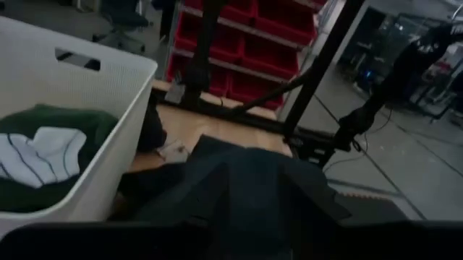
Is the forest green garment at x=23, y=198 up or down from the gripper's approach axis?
down
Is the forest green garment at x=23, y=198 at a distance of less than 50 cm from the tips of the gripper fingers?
yes
